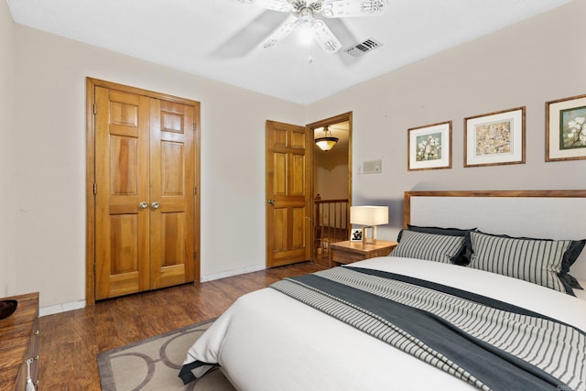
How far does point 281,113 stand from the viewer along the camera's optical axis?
427 cm

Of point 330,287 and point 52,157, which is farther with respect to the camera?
point 52,157

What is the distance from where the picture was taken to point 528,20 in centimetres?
229

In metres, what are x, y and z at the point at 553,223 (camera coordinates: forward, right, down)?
(2.07, 1.98, 0.22)

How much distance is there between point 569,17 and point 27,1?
13.9ft

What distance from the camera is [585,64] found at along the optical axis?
6.64 feet

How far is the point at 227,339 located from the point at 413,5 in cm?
273

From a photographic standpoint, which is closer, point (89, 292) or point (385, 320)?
point (385, 320)

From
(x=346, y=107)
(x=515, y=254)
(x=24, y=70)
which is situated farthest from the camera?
(x=346, y=107)

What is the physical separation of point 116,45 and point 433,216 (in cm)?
369

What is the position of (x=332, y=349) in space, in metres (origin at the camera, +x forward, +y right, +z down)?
(1.05, 0.15, 0.59)

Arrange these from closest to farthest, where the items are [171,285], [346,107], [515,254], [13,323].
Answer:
[13,323], [515,254], [171,285], [346,107]

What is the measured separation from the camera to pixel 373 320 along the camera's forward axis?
121 centimetres

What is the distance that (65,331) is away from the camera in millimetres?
2248

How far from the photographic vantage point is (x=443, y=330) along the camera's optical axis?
3.63ft

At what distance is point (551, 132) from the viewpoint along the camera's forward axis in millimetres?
2164

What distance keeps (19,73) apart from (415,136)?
3.88 m

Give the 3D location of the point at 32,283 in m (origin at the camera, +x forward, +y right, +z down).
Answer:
(2.46, -2.36, 0.80)

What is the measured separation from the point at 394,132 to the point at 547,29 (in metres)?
1.48

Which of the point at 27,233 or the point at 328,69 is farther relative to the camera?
the point at 328,69

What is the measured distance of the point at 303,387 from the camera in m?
1.02

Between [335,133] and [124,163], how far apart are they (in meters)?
4.56

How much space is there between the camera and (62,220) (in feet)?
8.53
